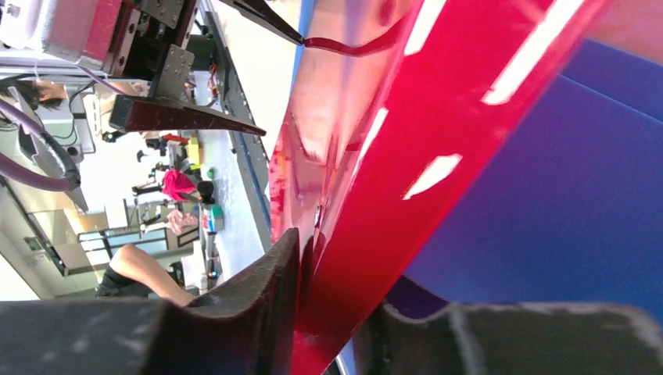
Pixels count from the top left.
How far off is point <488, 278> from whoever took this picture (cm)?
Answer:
approx. 14.5 centimetres
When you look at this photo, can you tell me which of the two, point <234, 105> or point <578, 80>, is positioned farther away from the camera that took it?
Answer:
point <234, 105>
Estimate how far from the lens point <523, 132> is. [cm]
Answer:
approx. 12.3 centimetres
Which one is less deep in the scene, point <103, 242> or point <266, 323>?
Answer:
point <266, 323>
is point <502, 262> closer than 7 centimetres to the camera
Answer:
no
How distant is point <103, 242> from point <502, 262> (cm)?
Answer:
approx. 432.2 centimetres
